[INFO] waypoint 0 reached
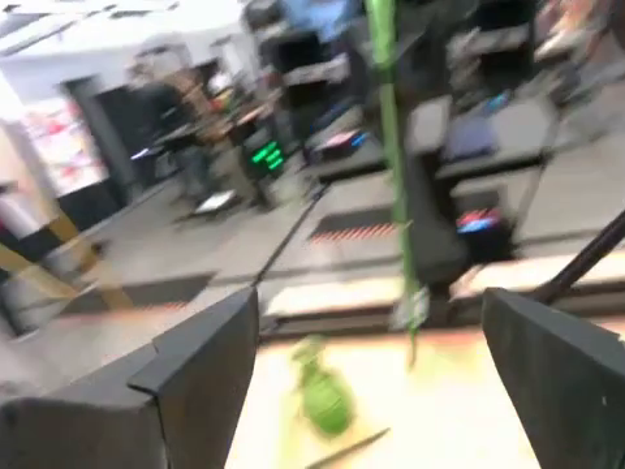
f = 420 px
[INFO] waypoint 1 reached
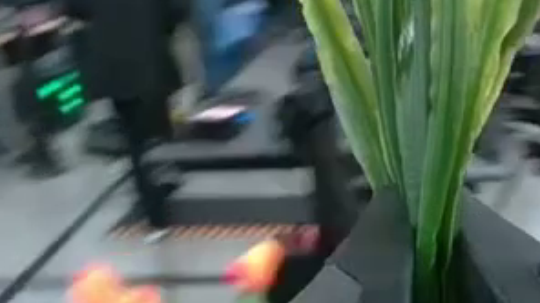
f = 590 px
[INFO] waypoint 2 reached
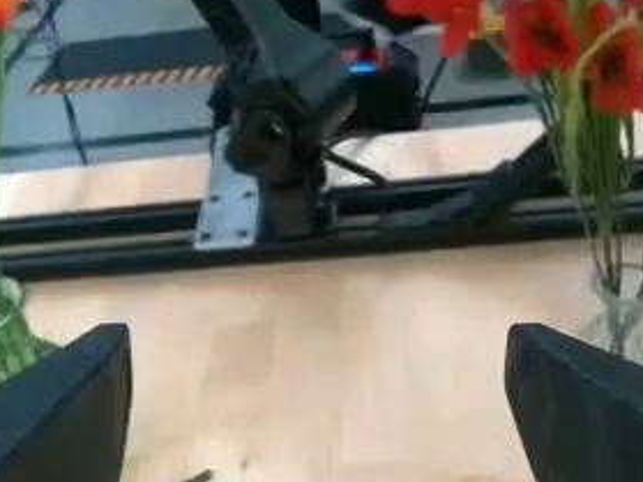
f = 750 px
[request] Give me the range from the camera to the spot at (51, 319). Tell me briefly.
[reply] Depth: 58 cm.
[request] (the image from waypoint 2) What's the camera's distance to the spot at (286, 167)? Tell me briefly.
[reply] Somewhere near 56 cm.
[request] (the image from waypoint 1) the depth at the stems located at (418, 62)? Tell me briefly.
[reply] It's 10 cm away.
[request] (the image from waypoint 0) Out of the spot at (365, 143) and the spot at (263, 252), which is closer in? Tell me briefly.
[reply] The spot at (365, 143) is closer to the camera.
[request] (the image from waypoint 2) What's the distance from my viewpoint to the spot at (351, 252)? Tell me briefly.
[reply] About 60 cm.
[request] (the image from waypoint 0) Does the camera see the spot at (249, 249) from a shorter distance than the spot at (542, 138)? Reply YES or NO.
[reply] NO
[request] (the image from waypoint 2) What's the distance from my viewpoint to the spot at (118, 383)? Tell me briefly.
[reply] Its depth is about 10 cm.
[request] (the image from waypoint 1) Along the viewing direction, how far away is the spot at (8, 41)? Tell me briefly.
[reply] Roughly 442 cm.
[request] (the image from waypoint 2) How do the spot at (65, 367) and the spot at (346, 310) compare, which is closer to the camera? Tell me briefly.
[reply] The spot at (65, 367) is nearer.
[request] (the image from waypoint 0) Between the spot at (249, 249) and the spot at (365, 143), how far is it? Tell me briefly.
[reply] 239 cm
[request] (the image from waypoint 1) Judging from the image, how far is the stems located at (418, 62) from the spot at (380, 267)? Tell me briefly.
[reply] approx 4 cm
